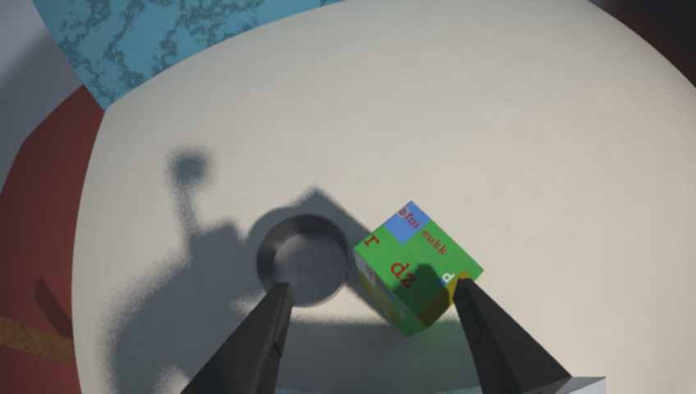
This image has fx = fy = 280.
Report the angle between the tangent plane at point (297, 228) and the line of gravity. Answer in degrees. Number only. 11
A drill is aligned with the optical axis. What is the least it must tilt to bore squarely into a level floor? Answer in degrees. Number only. 32
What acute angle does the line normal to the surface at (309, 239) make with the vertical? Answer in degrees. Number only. 0
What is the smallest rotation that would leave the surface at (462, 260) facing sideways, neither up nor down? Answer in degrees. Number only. 90
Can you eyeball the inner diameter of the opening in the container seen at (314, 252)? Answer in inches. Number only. 3
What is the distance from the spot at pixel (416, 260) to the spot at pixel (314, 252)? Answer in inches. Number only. 5
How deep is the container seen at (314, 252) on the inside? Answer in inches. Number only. 1
